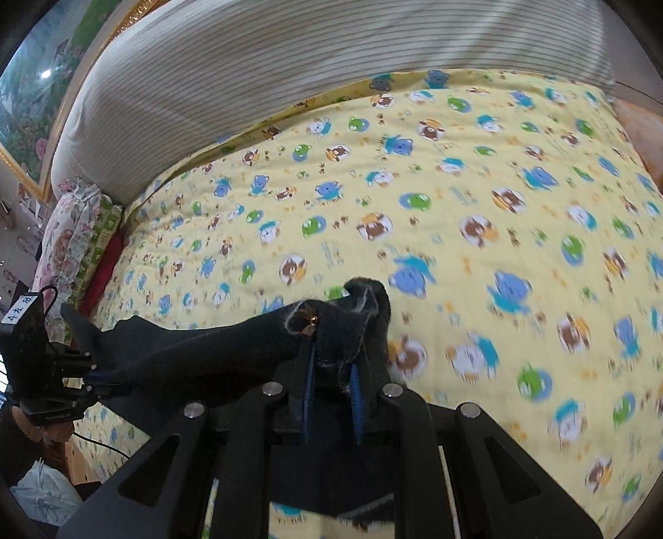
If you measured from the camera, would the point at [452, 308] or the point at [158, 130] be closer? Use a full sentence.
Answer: Weighing the point at [452, 308] against the point at [158, 130] for camera distance, the nearer is the point at [452, 308].
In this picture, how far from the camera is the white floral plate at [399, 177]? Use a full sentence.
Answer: I can't tell, because I don't see any white floral plate.
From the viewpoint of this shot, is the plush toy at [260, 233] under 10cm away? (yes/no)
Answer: I can't find the plush toy in this picture.
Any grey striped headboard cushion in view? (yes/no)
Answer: yes
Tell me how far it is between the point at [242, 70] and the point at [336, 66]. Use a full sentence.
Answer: The segment joining the point at [242, 70] and the point at [336, 66] has a length of 13.0cm.
